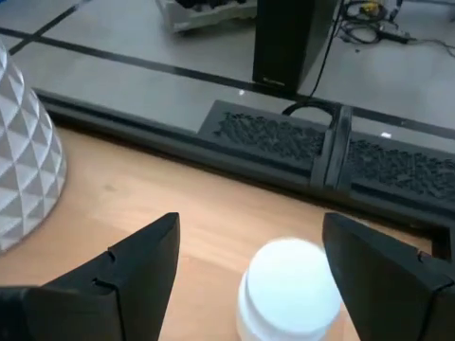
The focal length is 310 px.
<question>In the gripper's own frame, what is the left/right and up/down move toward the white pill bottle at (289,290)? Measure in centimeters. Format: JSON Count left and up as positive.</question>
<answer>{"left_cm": -1.5, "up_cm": -2.5}</answer>
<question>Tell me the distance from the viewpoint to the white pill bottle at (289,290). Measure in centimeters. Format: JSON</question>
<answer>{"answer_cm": 11.3}</answer>
